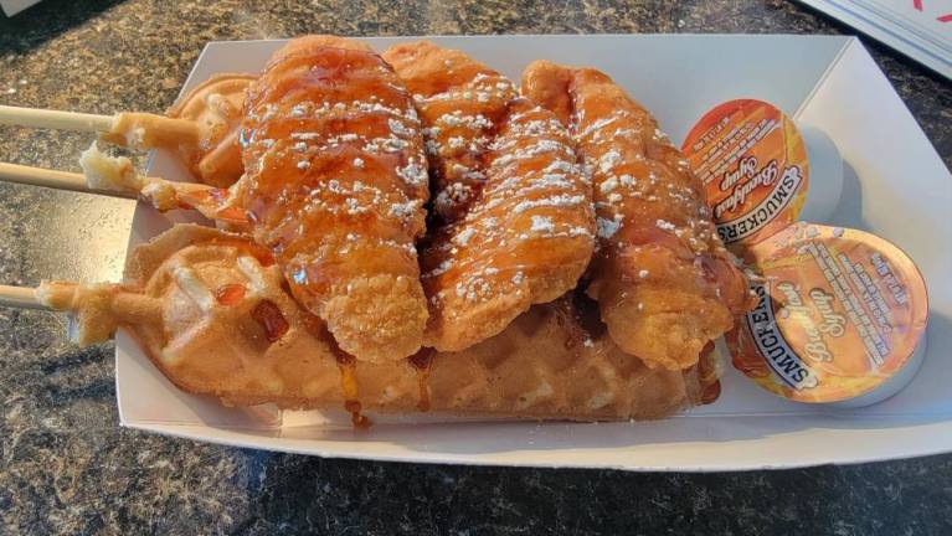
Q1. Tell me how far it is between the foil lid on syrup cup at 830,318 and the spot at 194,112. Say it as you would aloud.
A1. one hundred seventy-eight millimetres

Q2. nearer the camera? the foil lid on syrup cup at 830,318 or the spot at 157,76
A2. the foil lid on syrup cup at 830,318

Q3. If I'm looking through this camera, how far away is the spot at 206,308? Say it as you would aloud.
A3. two hundred forty-four millimetres

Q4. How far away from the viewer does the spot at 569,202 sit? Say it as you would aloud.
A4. two hundred thirty-six millimetres

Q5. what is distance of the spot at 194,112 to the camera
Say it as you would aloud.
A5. two hundred eighty-eight millimetres

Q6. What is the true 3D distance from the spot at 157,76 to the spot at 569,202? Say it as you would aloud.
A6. two hundred one millimetres

